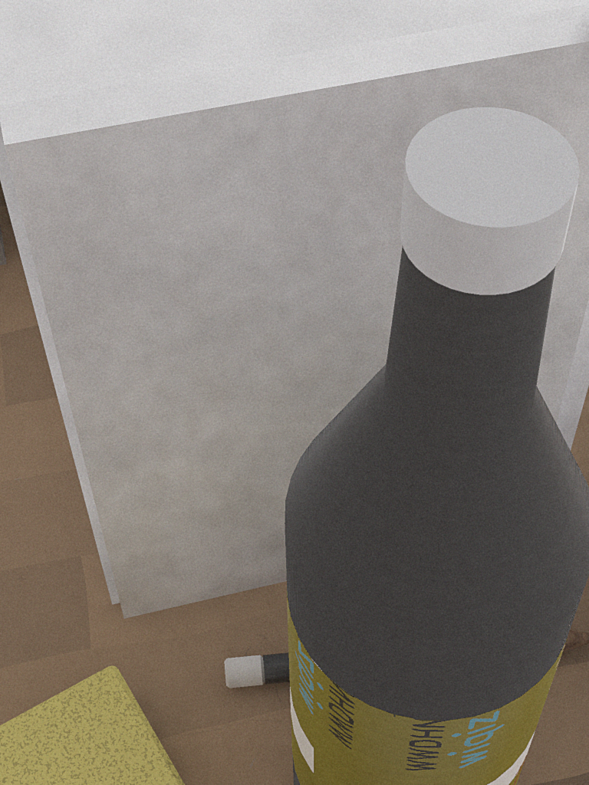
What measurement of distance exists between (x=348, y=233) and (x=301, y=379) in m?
0.06

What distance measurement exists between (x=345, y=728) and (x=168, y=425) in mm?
118

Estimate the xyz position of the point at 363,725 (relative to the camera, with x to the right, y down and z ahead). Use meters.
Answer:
(0.018, 0.087, 0.337)

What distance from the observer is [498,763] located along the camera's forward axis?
1.185ft

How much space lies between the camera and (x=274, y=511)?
472 millimetres

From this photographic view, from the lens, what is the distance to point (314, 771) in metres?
0.39

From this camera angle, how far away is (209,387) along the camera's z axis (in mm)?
405

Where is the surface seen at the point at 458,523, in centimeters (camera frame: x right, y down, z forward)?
(3.5, 2.8, 27.6)

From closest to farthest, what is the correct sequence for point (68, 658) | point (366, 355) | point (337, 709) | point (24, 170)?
point (24, 170) < point (337, 709) < point (366, 355) < point (68, 658)

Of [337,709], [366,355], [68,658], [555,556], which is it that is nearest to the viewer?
[555,556]

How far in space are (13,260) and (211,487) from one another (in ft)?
0.73

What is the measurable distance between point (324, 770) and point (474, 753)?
0.184 feet

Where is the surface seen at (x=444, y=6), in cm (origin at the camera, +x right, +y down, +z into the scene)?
(3.9, -10.1, 34.1)

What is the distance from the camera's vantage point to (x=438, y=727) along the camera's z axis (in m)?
0.33

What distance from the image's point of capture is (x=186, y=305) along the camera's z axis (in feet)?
1.22

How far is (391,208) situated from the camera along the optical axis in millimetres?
361

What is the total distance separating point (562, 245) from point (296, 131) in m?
0.12

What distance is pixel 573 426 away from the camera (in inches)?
19.44

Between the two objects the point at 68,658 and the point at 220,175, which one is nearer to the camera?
the point at 220,175

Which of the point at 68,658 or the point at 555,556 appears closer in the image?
the point at 555,556

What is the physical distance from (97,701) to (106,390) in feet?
0.42

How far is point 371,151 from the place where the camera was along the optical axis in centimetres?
34.2
